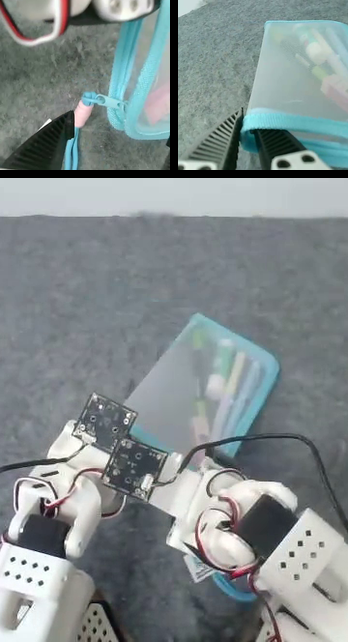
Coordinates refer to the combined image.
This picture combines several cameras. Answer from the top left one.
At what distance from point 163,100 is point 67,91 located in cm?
11.2

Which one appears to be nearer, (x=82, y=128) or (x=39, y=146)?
(x=39, y=146)

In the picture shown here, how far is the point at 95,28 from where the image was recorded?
0.631 feet

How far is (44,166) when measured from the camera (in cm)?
8.5

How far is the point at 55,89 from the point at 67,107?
0.024 m

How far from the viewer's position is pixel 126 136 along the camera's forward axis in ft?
0.660

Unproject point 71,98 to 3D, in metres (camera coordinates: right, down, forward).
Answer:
(-0.015, 0.015, 0.192)

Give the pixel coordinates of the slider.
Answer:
[106, 100]

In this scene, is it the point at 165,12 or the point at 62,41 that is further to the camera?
the point at 62,41

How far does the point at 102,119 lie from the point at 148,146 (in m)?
0.064

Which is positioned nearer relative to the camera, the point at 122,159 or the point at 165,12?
the point at 165,12

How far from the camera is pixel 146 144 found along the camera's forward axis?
204 mm

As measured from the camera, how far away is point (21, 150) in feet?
0.292

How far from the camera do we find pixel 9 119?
186 millimetres

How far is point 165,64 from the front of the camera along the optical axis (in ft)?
0.668

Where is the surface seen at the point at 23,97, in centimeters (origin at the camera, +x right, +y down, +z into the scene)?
(-6.4, 1.3, 18.7)

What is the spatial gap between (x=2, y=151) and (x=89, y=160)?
9.3 cm

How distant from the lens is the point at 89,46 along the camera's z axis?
19.2 cm
